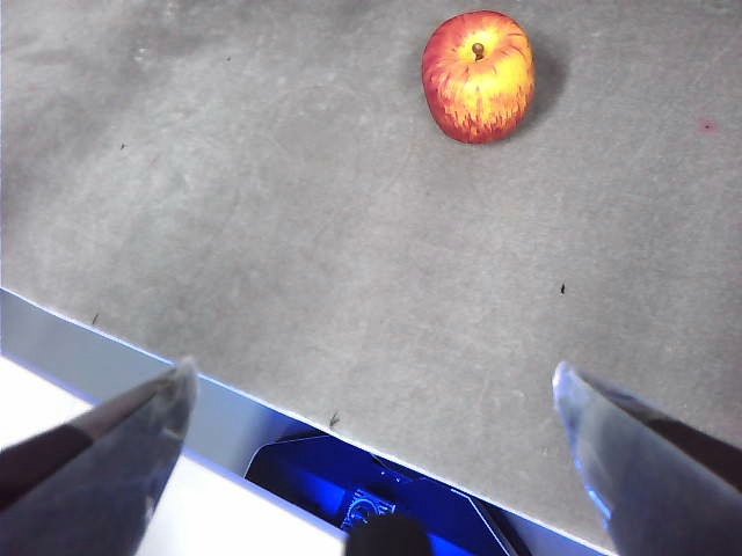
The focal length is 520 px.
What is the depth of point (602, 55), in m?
0.355
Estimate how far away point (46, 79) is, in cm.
53.7
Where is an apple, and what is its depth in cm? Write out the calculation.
Location: (478, 74)
Edge pixels: (422, 85), (535, 69)
Size in the image = √((535 - 422)² + (85 - 69)²) = 114 px
Physical size ≈ 6.7 cm
Depth = focal length × physical size / size in the image = 520 × 6.7 / 114 = 30.6 cm
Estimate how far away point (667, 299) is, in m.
0.295
